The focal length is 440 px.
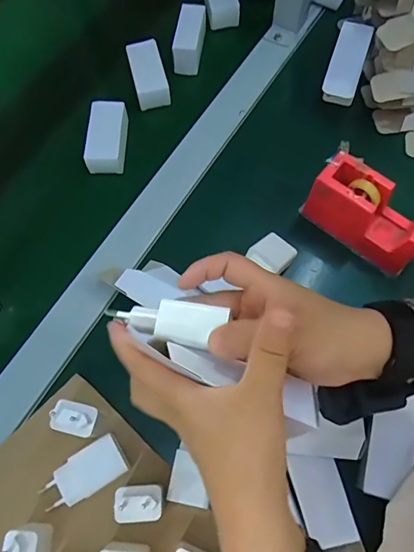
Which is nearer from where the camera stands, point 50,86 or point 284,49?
point 284,49

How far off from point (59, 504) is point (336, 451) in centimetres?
25.5

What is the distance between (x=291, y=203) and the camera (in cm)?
58.4

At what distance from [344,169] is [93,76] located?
0.586 m

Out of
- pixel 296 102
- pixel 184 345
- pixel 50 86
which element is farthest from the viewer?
pixel 50 86

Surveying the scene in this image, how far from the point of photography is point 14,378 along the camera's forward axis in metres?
0.470

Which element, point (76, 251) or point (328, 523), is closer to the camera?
point (328, 523)

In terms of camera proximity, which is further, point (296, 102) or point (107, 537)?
point (296, 102)

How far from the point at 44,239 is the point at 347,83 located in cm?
59.2

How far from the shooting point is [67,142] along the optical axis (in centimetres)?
86.1

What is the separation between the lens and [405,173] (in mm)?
547

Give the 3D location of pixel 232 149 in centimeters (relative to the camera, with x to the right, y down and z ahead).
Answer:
(3.4, -17.0, 58.8)

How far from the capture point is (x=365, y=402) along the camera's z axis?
307mm

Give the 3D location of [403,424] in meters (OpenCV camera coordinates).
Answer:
(0.188, 0.142, 0.420)

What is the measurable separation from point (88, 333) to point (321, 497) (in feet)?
0.900

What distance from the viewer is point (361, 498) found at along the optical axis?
0.392 meters

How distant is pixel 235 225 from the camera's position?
0.571 m

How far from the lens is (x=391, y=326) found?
0.886 feet

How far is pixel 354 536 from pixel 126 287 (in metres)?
0.309

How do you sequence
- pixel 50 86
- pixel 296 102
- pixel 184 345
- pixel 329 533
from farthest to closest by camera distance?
pixel 50 86
pixel 296 102
pixel 329 533
pixel 184 345

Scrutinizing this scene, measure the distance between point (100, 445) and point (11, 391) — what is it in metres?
0.124

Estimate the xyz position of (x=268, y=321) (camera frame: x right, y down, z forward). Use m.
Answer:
(0.033, 0.024, 0.232)

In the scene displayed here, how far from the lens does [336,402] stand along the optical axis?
314mm
